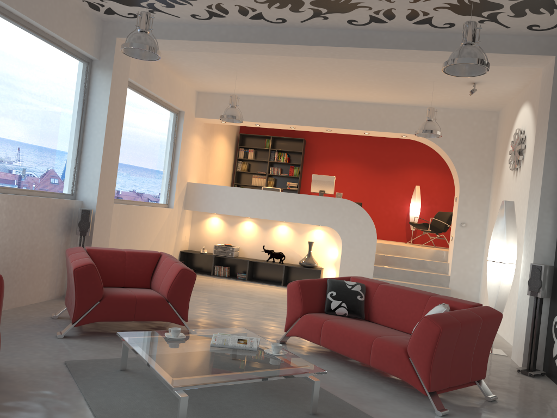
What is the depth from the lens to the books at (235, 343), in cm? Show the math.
Edge pixels: (211, 339), (258, 343)
Real size parallel to the image plane: about 36.2 cm
Size in pixels = sqrt((258 - 211)^2 + (343 - 339)^2) = 47 px
Focal length: about 480 px
Distance = focal length * real size / size in pixels = 480 * 36.2 / 47 = 369.7 cm
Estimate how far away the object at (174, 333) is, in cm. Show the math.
Edge pixels: (164, 335), (185, 335)
Real size parallel to the image plane: about 15.6 cm
Size in pixels = 185 - 164 = 21 px
Distance = focal length * real size / size in pixels = 480 * 15.6 / 21 = 356.6 cm
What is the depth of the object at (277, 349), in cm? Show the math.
Edge pixels: (264, 350), (287, 350)
Real size parallel to the image plane: about 16.8 cm
Size in pixels = 287 - 264 = 23 px
Distance = focal length * real size / size in pixels = 480 * 16.8 / 23 = 350.6 cm
